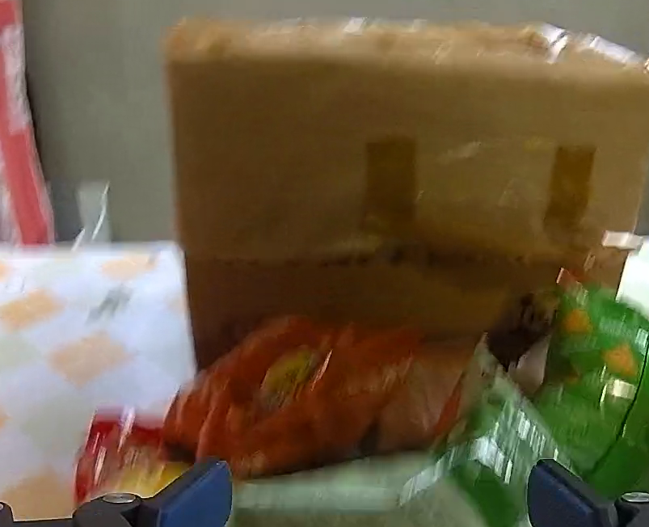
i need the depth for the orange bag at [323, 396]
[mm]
248 millimetres
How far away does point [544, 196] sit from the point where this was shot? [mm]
319 millimetres
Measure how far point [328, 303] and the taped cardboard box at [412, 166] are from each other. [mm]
92 millimetres
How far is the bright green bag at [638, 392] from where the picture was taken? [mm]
242 millimetres
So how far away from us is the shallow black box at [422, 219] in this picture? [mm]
No shallow black box in view
